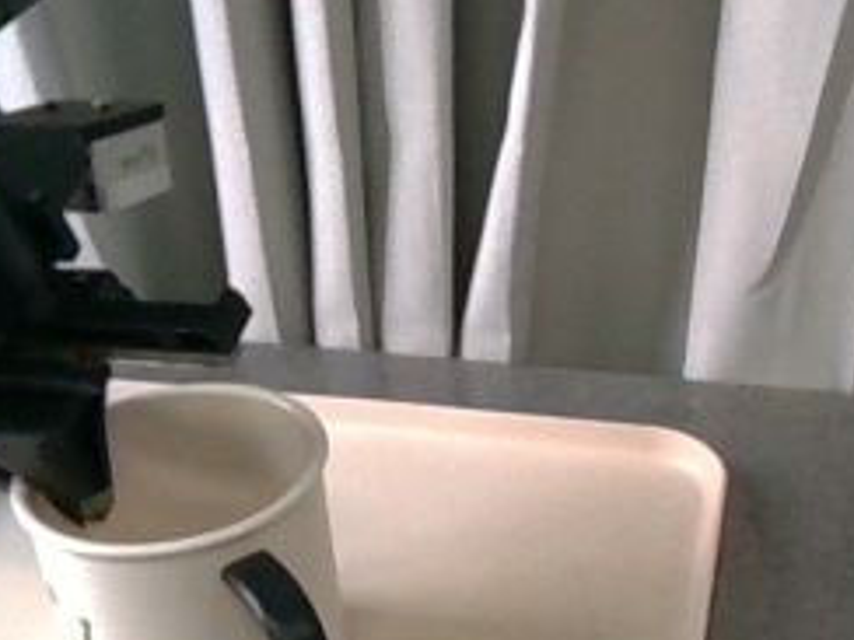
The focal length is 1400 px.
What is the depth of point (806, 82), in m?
0.531
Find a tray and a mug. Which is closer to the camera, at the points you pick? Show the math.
Tray: pixel (526, 561), depth ≈ 52.6 cm
Mug: pixel (201, 613), depth ≈ 39.0 cm
Depths: 39.0 < 52.6
Answer: mug
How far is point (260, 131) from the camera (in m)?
0.612
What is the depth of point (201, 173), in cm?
66.4
